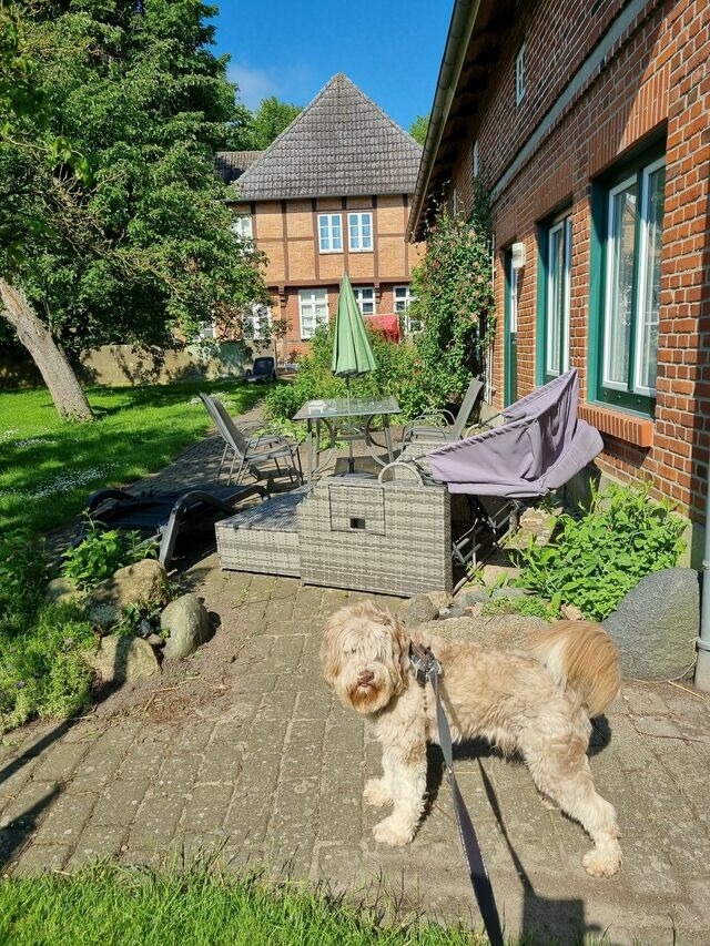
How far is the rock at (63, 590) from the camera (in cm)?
417.6
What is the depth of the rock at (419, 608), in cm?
416.0
